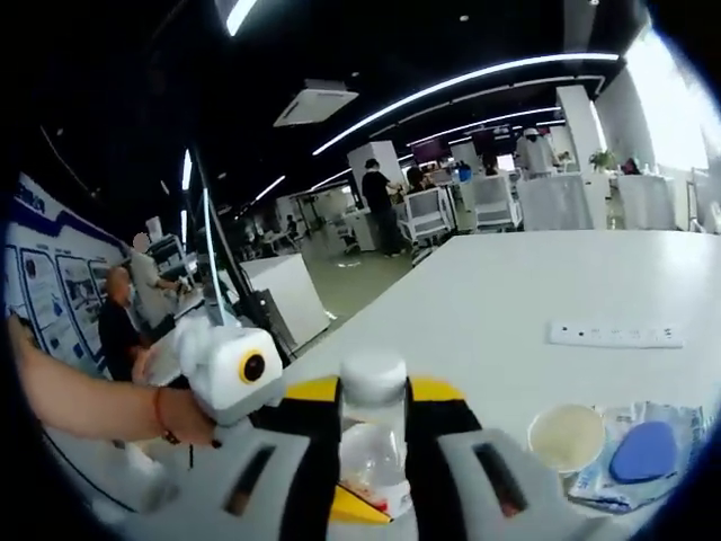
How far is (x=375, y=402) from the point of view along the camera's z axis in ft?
0.330

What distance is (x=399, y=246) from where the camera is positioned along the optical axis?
3.616m

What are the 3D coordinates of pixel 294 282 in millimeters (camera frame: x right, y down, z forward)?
(-626, 72, 1873)

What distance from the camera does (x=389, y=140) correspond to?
17.689 ft

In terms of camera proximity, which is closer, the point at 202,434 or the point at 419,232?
the point at 202,434

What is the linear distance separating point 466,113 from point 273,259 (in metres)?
5.385

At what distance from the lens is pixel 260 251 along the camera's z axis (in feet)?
16.923

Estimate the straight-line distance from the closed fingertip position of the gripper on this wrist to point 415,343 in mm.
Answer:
313

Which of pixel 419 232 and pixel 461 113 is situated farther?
pixel 461 113

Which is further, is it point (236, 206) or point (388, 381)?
point (236, 206)

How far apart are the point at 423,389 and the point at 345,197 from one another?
573.4 centimetres

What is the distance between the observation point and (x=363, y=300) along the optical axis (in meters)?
2.556

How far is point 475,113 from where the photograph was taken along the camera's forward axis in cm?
428.5

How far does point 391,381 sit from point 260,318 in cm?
51.2

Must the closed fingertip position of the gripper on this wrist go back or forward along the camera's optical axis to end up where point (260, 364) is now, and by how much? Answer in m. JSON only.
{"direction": "forward", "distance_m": 0.025}

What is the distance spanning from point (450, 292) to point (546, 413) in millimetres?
390

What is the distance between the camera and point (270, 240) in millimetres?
5218

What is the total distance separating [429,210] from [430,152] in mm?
1178

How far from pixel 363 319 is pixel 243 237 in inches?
212.33

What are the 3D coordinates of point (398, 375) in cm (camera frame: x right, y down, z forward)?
(1.3, 4.7, 10.1)

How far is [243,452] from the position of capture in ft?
0.145

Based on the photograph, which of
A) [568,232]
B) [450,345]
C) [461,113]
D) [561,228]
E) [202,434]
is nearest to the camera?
[202,434]

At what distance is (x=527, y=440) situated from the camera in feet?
0.560

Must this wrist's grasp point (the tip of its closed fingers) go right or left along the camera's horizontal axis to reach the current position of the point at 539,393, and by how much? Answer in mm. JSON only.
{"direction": "right", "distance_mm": 207}

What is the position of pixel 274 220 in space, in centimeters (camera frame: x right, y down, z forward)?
(-235.1, -129.8, 532.5)

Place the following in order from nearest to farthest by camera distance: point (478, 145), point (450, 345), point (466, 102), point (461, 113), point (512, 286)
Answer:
point (450, 345) → point (512, 286) → point (478, 145) → point (466, 102) → point (461, 113)

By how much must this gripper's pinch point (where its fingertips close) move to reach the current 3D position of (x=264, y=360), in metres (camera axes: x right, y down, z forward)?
(-0.091, 0.010, 0.029)
